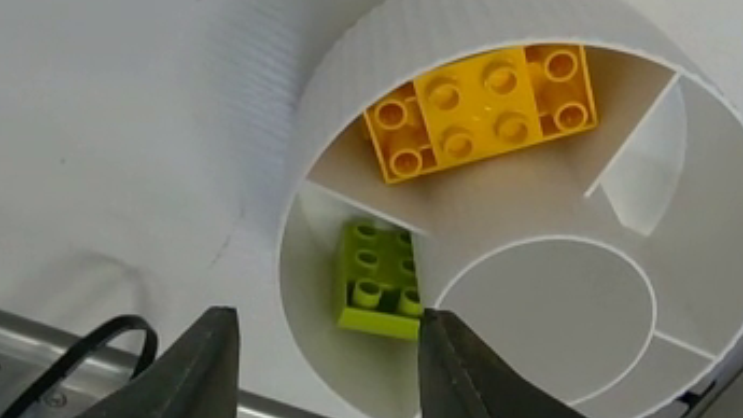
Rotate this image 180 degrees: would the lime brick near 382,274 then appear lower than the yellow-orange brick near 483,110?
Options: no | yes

no

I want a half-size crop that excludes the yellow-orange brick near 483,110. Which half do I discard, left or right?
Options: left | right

right

